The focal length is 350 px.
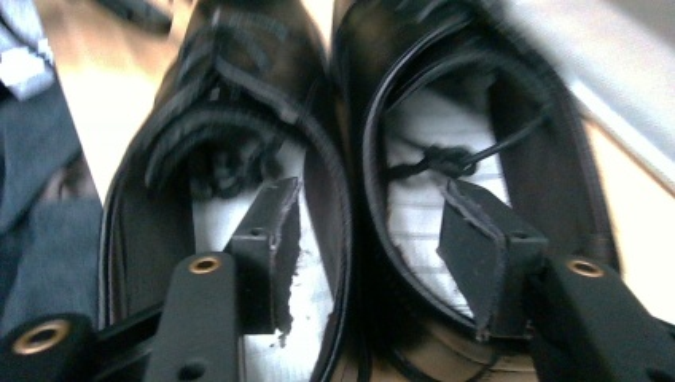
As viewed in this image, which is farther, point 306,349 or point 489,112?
point 489,112

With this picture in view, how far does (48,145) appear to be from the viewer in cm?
26.7

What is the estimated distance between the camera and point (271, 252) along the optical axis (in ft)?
0.242

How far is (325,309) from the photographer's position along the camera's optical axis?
0.173 meters

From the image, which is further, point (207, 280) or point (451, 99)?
point (451, 99)

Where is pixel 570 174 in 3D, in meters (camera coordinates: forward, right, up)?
(0.120, 0.082, 0.006)

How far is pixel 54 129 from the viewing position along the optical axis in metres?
0.272

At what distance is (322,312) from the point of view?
0.567 feet

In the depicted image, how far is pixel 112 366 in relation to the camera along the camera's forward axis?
6.0 cm

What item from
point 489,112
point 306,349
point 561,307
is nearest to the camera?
point 561,307

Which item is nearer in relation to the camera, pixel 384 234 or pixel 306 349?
pixel 384 234

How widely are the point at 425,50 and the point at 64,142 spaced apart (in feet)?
0.936

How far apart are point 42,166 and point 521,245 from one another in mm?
324

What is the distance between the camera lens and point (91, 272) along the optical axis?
0.228 meters

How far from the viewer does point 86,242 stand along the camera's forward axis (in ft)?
0.768

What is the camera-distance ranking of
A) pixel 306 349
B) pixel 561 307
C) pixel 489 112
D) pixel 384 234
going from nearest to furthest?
pixel 561 307 → pixel 384 234 → pixel 306 349 → pixel 489 112

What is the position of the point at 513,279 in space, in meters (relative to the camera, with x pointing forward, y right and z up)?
(0.070, 0.036, -0.018)

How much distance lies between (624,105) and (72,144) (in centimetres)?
38.6

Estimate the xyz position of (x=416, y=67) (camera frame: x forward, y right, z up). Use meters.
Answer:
(0.118, 0.027, 0.042)

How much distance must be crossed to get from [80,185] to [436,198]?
250mm

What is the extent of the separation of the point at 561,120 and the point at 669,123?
145mm

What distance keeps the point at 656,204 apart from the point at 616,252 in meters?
0.133

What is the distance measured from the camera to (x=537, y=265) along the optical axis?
69 millimetres
